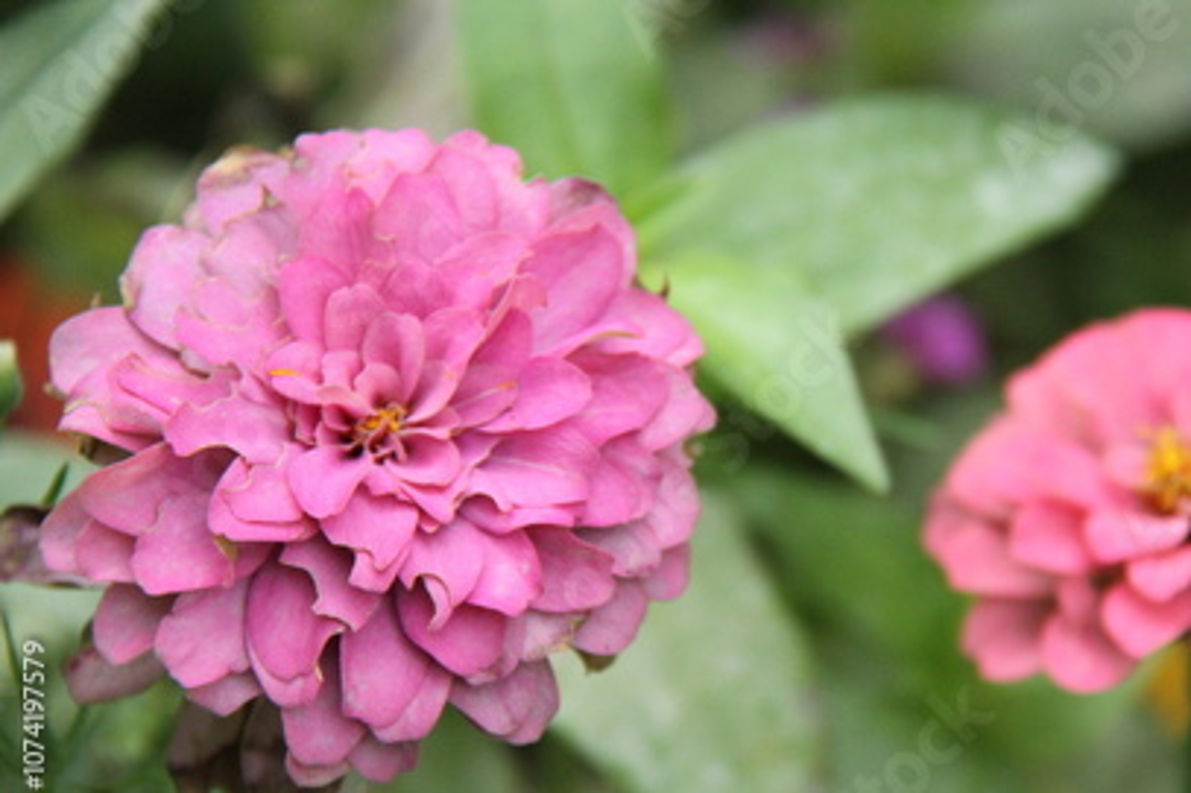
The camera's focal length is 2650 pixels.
Jaw opening for the pink zinnia flower seen at (378,443)? Measure in inches. Number only.

2.8

Give me the range from the camera to the flower petal seen at (1148,618). Measure in inches. Number only.

12.1

Give me the width of the green leaf seen at (876,197), please. Measure in inches. Number only.

1.3

Which one is farther, camera-wise: the pink zinnia flower seen at (378,443) or the green leaf seen at (876,197)?

green leaf

